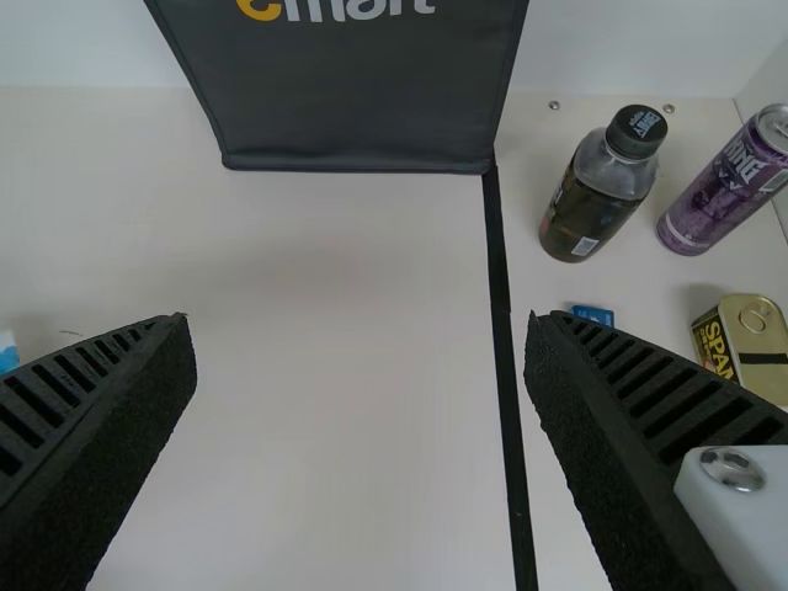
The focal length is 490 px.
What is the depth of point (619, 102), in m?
0.60
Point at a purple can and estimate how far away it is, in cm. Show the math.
Location: (734, 177)
Endpoints: (711, 162), (761, 207)
Size in pixels = sqrt((761 - 711)^2 + (207 - 162)^2) = 67 px
Real size ≈ 5.7 cm
Distance from the camera = focal length * real size / size in pixels = 490 * 5.7 / 67 = 41.7 cm
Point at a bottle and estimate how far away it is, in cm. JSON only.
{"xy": [597, 185], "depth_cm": 39.0}
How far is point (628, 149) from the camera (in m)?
0.36
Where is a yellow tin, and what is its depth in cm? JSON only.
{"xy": [744, 345], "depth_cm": 41.7}
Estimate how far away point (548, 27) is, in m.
0.53
